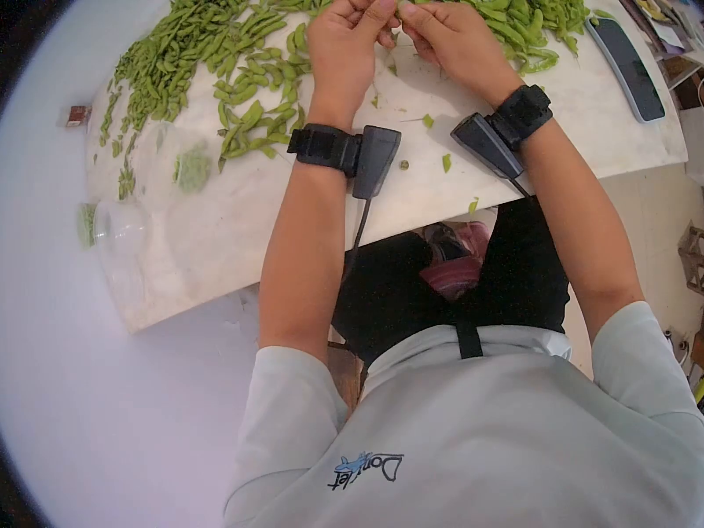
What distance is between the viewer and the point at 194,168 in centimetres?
32.2

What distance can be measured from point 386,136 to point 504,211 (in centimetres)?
35.4

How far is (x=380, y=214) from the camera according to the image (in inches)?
11.02

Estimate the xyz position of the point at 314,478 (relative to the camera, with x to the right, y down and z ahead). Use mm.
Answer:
(-36, 170, 166)

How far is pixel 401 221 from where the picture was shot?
27.7cm

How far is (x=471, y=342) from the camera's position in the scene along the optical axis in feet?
1.148

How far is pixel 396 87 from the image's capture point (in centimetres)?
23.7

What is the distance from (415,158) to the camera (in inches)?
9.95

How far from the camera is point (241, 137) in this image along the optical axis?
287 mm

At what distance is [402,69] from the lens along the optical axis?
0.229 m

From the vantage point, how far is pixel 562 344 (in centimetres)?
32.3

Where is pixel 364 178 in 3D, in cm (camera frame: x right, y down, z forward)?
(1.1, -7.9, 23.9)

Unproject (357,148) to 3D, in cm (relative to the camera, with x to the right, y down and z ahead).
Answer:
(0.3, -10.4, 22.9)
